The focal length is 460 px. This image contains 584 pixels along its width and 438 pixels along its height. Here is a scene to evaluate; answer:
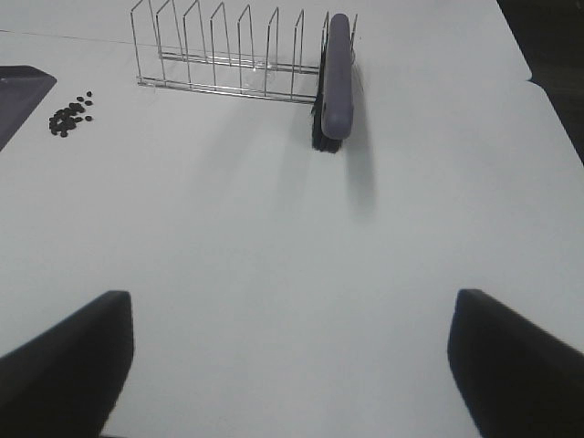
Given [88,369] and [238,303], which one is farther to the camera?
[238,303]

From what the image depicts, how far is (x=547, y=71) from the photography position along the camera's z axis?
84.77 inches

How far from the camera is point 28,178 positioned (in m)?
0.508

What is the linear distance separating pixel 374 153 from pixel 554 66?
2.070 metres

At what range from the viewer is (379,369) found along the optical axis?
0.375 metres

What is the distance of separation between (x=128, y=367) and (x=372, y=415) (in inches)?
11.03

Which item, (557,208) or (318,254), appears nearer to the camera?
(318,254)

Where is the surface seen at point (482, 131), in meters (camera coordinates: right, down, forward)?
(0.254, -0.095, 0.614)

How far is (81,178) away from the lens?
51.2 centimetres

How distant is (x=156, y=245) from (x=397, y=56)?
51.6cm

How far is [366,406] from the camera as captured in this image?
13.93 inches

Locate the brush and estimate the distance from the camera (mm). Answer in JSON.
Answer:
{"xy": [335, 77], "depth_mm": 449}

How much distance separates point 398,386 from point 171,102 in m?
0.461

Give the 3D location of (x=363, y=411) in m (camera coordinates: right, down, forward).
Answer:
(0.054, 0.159, 0.351)

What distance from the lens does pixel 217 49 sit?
0.738 m

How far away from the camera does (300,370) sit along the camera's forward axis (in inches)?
14.59

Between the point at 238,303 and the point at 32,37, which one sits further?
the point at 32,37

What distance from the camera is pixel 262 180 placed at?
52.7 cm
